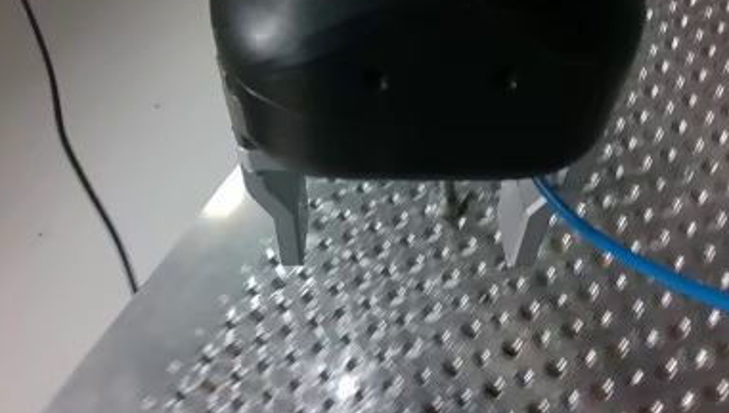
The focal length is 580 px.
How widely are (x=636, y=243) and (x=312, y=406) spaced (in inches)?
6.81

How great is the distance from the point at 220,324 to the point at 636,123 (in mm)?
249

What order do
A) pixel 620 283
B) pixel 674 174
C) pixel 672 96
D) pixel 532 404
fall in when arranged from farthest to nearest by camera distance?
pixel 672 96
pixel 674 174
pixel 620 283
pixel 532 404

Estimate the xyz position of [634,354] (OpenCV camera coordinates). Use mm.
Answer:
(118, 65, 256)

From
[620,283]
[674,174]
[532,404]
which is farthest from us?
[674,174]

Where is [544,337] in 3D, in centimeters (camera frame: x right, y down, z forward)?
(8.2, 6.0, 26.6)

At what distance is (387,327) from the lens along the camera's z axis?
0.934 ft

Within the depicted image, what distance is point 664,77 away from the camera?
0.335m

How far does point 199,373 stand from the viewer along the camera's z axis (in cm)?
28.9

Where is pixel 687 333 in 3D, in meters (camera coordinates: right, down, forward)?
(0.142, 0.056, 0.256)

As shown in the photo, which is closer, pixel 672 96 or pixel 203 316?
pixel 203 316

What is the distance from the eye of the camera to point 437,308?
0.933ft

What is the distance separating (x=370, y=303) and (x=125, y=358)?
0.131 meters

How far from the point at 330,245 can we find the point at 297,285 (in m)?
0.028

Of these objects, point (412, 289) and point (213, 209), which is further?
point (213, 209)

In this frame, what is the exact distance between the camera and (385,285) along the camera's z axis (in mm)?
298

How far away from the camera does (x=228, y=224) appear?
1.105ft

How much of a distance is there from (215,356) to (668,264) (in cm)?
22.4

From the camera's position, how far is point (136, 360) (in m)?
0.300

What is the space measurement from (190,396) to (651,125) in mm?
280

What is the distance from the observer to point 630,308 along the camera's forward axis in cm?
26.7

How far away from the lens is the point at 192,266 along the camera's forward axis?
0.325m
